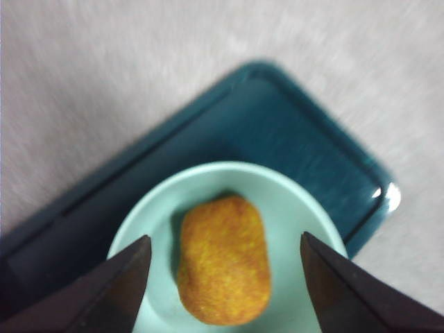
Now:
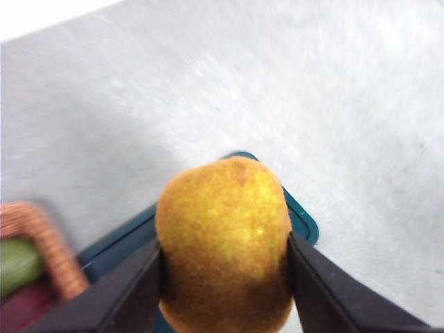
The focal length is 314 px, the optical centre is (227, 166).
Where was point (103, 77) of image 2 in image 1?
out of view
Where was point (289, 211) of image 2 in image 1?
[345, 157]
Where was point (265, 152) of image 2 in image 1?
[297, 62]
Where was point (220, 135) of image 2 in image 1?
[221, 35]
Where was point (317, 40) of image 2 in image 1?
out of view
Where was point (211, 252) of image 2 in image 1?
moved
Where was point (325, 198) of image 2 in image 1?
[397, 133]
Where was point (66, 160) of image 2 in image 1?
out of view
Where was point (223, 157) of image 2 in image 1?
[230, 72]
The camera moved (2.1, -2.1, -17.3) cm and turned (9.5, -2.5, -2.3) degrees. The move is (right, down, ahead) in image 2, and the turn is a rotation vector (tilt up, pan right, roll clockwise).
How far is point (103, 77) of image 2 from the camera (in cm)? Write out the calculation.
Match in image 1: out of view, so can't triangulate
Depth: about 47.5 cm
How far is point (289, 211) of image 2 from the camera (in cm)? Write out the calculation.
Match in image 1: (345, 157)
Lens distortion: small
With the camera's turn undone = (345, 157) rotated by (-9.5, 2.5, 2.3) degrees = (361, 215)
Disparity in x = 361 - 289 = 72 px
Pixels from centre = 361 - 227 = 134 px
Depth = (focal length * move right - pixels from centre * move ahead) / disparity = (314 * 2.1 - 134 * (-17.3)) / 72 = (659.4 - (-2318.2)) / 72 = 2977.6 / 72 = 41.4 cm
